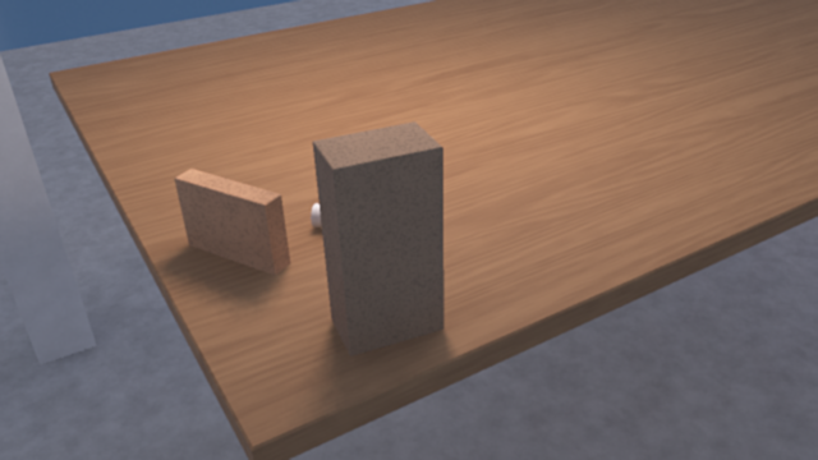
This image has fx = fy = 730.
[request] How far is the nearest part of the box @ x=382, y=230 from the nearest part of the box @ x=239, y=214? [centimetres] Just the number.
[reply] 9.6
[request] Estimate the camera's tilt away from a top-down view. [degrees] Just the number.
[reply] 58
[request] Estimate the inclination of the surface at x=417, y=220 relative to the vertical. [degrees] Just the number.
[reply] 0
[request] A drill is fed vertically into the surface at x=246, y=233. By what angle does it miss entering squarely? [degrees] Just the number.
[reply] 90
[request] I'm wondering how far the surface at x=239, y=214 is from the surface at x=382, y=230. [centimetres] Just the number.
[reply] 20.4
